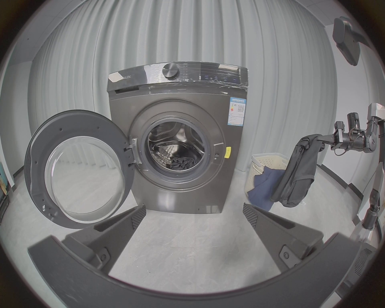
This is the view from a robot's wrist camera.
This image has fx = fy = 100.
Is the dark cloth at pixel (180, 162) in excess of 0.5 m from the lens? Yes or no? yes
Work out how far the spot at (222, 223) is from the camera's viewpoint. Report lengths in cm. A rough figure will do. ~59 cm
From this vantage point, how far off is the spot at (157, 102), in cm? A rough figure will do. ~37 cm
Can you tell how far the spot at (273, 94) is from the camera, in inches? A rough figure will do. ~30 in
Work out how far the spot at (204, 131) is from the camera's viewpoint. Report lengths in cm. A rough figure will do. ~42 cm
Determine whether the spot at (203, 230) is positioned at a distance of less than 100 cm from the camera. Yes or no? yes
